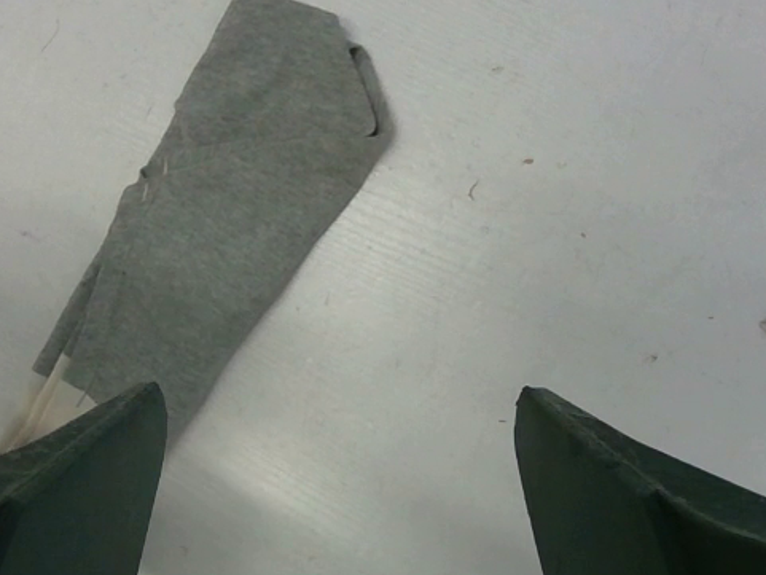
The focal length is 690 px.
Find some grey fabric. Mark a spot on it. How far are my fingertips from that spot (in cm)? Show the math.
Where the fingertips would meet: pixel (337, 402), depth ~ 14.9 cm
Grey fabric: pixel (274, 142), depth ~ 34.0 cm
Forward = object depth - fingertip depth = 34.0 - 14.9 = 19.1 cm
Right of the fingertips ~ -3.5 cm
Down from the fingertips ~ -10.4 cm
Distance = sqrt(forward**2 + right**2 + down**2) = sqrt(19.1**2 + (-3.5)**2 + (-10.4)**2) = 22.0 cm
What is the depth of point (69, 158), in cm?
35.5
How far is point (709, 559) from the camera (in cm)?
7.1
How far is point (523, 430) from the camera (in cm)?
14.5
